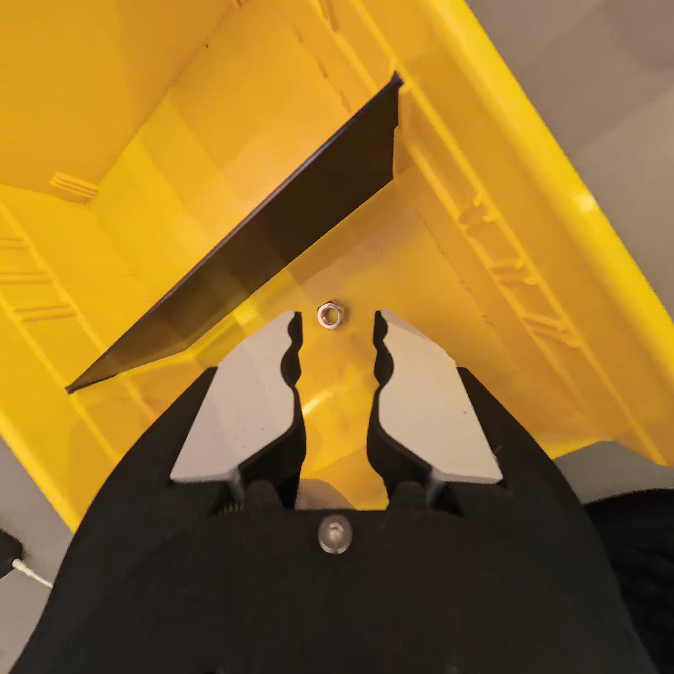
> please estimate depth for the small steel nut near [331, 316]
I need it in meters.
0.181 meters
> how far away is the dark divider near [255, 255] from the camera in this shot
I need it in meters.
0.135 meters
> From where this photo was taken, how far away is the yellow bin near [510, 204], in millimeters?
76 millimeters
